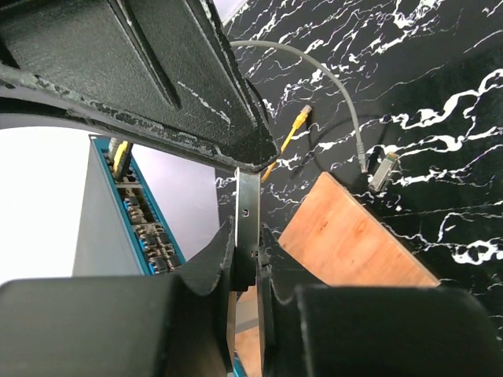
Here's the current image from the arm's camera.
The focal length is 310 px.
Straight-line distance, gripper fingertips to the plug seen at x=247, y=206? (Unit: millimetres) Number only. 43
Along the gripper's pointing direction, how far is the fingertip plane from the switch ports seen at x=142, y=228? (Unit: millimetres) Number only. 77
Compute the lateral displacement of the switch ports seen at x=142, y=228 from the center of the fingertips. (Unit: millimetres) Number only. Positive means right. -102
